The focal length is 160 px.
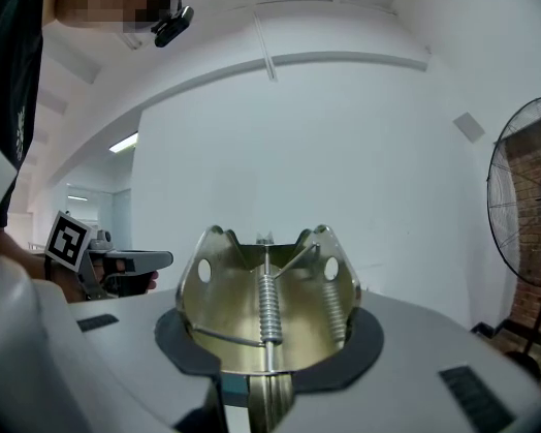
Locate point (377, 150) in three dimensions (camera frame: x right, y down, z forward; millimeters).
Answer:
(532, -316, 638)

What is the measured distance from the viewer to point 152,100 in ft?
2.646

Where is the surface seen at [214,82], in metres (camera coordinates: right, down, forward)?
(-0.375, -0.872, 0.771)

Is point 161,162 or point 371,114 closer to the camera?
point 371,114

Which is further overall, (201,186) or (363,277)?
(201,186)

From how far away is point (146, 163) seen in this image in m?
0.813

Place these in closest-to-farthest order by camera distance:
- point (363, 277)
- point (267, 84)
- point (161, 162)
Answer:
point (363, 277) → point (267, 84) → point (161, 162)

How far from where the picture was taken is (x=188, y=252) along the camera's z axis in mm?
753

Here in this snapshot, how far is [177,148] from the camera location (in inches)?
30.84

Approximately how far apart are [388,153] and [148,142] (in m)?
1.454

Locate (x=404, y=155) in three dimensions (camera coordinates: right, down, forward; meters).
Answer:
(0.692, -0.296, 0.616)

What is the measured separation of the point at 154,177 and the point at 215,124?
0.490 metres

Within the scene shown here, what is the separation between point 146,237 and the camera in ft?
2.602

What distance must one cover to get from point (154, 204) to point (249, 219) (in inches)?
23.40

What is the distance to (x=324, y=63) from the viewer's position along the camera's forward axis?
68.0cm

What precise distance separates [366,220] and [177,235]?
3.086 feet

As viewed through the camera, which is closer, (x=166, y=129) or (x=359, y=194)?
(x=359, y=194)

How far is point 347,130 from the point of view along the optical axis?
2.169ft

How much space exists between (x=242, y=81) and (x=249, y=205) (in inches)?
30.74

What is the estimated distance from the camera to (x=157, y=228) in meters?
0.783

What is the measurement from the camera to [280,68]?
717 millimetres

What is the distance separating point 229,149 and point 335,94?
0.661 metres

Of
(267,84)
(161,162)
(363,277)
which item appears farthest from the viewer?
(161,162)
